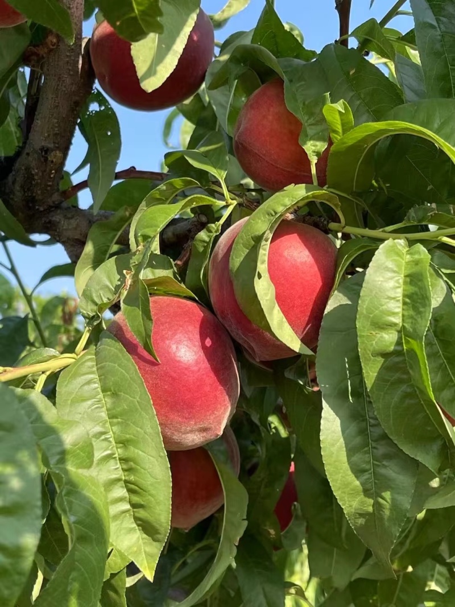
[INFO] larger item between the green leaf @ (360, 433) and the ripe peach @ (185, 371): green leaf
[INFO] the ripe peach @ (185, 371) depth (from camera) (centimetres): 46.4
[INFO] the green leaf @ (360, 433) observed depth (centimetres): 41.8
